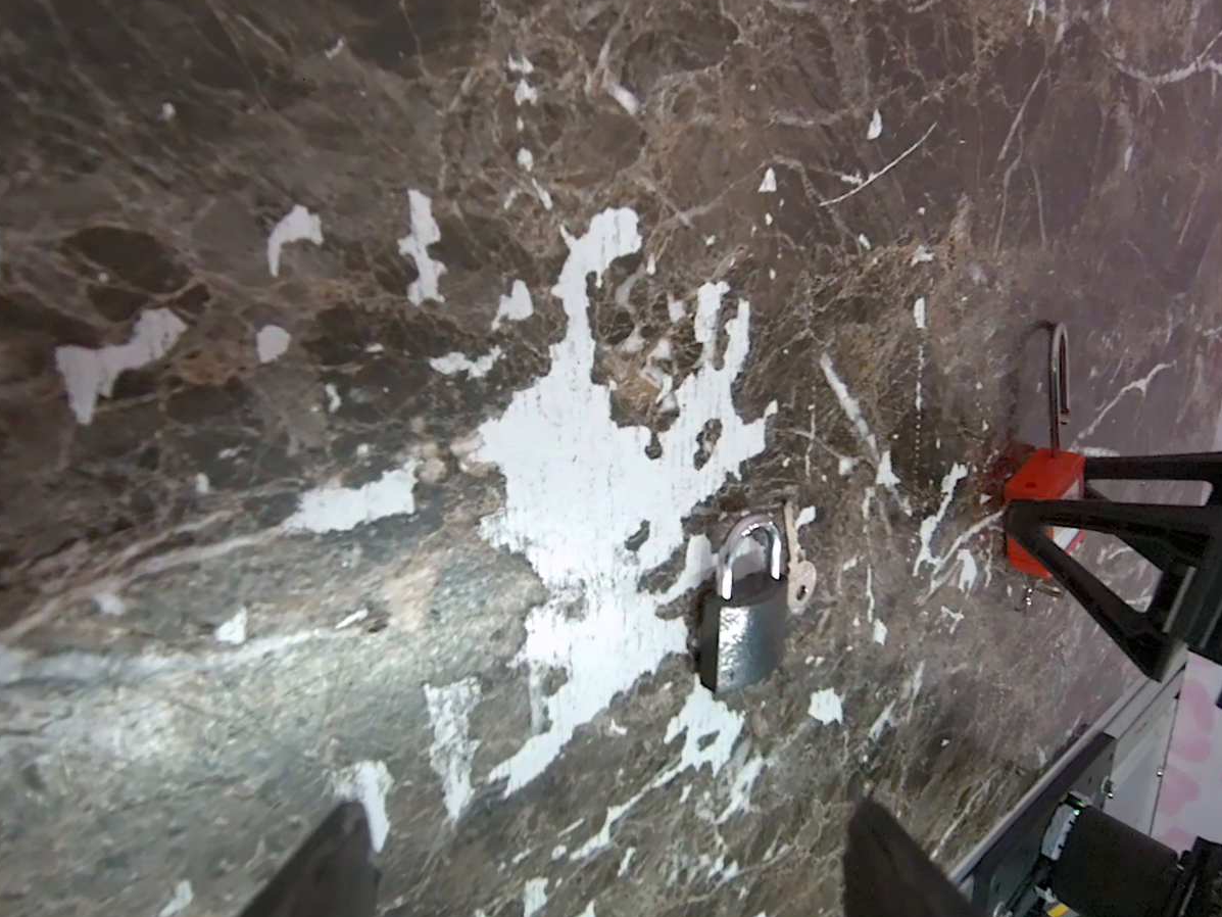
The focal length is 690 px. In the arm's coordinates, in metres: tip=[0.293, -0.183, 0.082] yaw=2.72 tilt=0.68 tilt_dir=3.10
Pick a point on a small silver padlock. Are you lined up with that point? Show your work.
Small silver padlock: pixel (744, 625)
Going straight down, the gripper lands at: (392, 629)
Gap right in the image ≈ 0.102 m
Gap up in the image ≈ -0.025 m
Image right, in the arm's axes = (cos(yaw), sin(yaw)) = (cos(2.72), sin(2.72)) = (-0.912, 0.409)
Image up, in the arm's axes = (-sin(yaw), cos(yaw)) = (-0.409, -0.912)
Move = gap right * image right + gap up * image up = 0.102 * (-0.912, 0.409) + (-0.025) * (-0.409, -0.912) = (-0.083, 0.065) m
Goal = tip + move = (0.293, -0.183) + (-0.083, 0.065) = (0.210, -0.118) m
Length of the move = sqrt((-0.083)^2 + 0.065^2) = 0.105 m
Lined up (within 0.02 m)? 0.105 >= 0.02, so no
